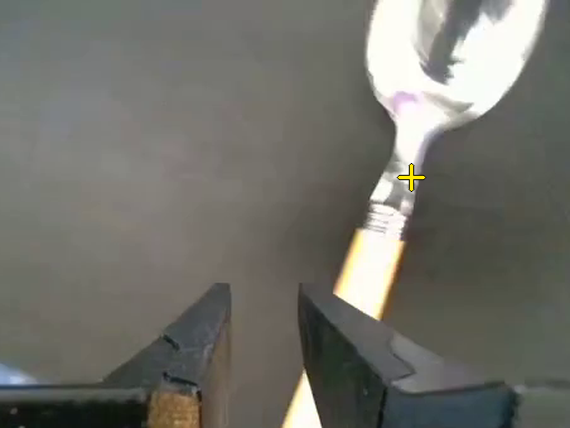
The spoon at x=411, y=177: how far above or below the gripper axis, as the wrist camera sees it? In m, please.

Move 0.022 m up.

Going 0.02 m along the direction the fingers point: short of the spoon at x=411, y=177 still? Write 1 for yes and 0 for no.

1

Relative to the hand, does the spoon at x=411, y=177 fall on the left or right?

Right, no doubt.

